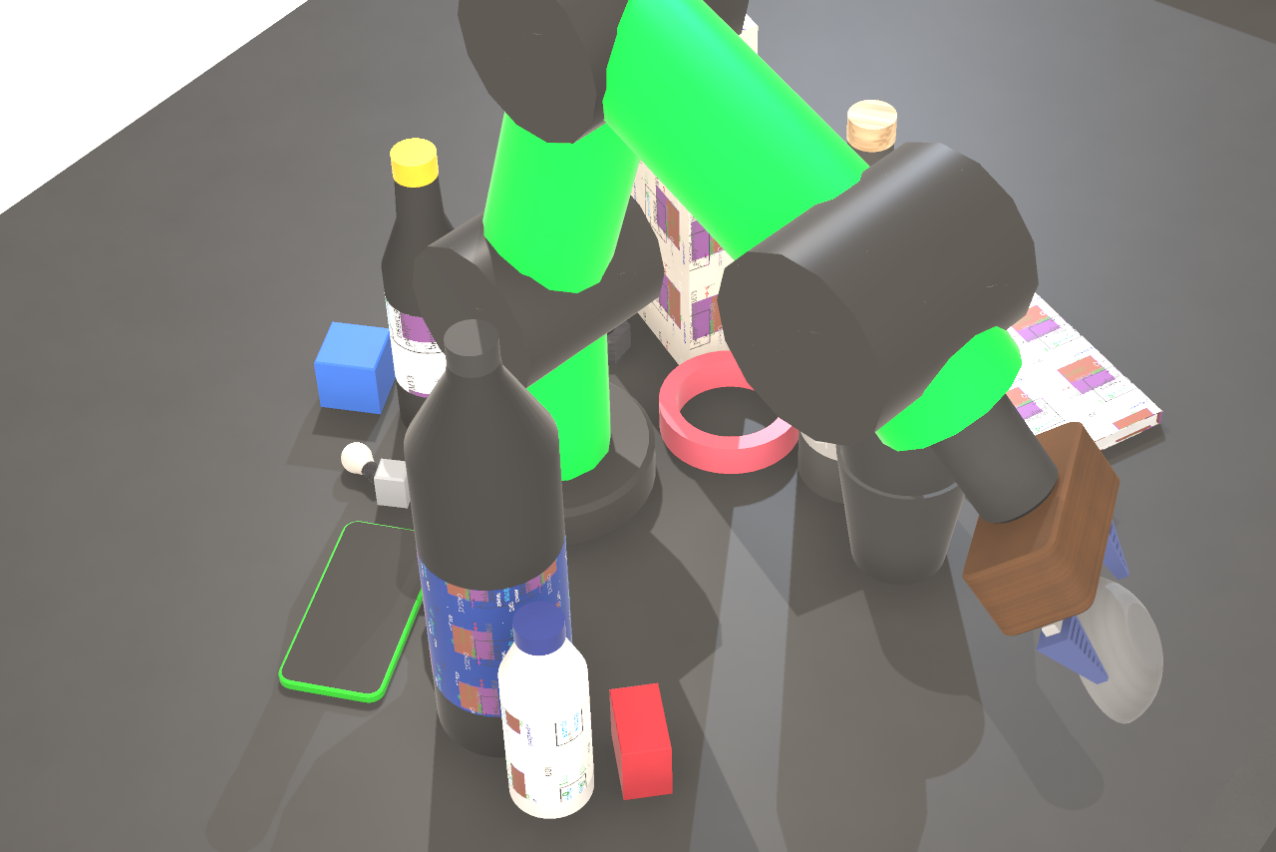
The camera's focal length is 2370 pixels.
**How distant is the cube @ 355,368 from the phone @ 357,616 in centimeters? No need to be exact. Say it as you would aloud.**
Twenty centimetres.

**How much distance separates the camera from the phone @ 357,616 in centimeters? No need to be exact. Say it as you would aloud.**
One hundred fifty-four centimetres.

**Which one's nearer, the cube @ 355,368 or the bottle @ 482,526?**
The bottle.

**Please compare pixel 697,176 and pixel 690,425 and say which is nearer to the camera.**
Pixel 697,176.

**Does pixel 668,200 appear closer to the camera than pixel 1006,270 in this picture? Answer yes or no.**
No.

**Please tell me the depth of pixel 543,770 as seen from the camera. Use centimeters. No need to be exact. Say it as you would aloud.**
One hundred forty centimetres.

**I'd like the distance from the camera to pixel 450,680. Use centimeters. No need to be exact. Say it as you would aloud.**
One hundred forty-three centimetres.

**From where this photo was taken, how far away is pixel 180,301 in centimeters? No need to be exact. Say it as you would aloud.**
One hundred seventy-nine centimetres.

